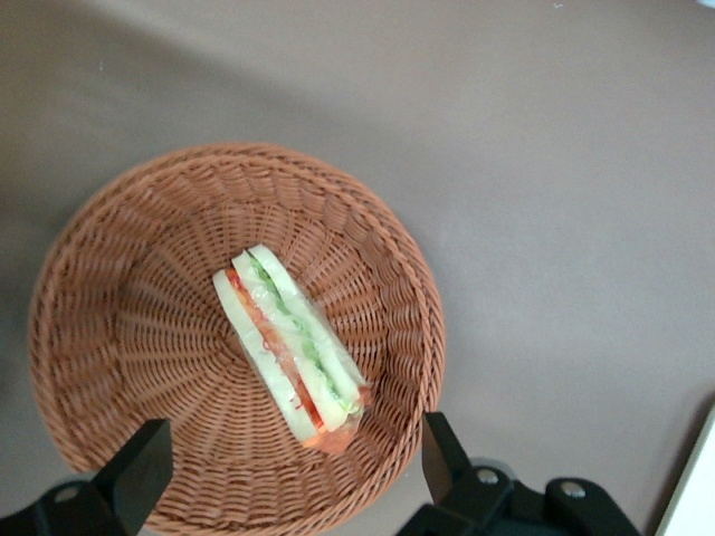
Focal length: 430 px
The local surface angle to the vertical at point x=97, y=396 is 33 degrees.
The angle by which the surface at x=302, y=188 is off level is 60 degrees.
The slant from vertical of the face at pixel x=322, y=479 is 28 degrees.
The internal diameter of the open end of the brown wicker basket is 26.8 cm.
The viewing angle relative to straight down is 5 degrees.
